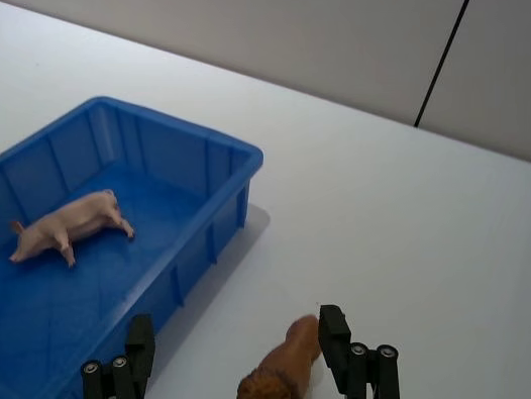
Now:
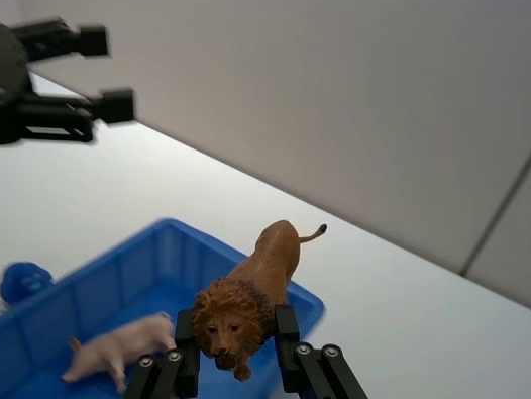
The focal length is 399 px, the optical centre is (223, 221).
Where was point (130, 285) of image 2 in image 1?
[71, 170]
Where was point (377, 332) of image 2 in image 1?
[327, 185]
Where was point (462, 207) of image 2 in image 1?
[409, 51]
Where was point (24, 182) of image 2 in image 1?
out of view
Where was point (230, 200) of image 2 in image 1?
[175, 85]
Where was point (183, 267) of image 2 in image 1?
[124, 147]
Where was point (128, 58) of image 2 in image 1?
out of view
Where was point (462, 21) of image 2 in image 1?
out of view
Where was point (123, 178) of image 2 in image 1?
[59, 77]
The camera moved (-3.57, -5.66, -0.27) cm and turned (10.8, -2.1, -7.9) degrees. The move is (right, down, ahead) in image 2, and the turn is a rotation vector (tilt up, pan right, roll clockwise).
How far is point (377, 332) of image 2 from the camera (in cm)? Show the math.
Same point in image 1: (327, 185)
Lens distortion: small
Without the rotation = (327, 185) rotated by (-10.8, 2.1, 7.9) degrees = (342, 276)
Shift in y = 276 - 332 = -56 px
Pixels from centre = 276 - 221 = 55 px
Depth = (focal length · move down - pixels from centre · move ahead) / shift = (399 · (-5.66) - 55 · (-0.27)) / (-56) = (-2258.34 - (-14.85)) / (-56) = -2243.49 / (-56) = 40.1 cm
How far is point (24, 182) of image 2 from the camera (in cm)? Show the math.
Same point in image 1: out of view, so can't triangulate
Estimated depth ≈ 54.8 cm
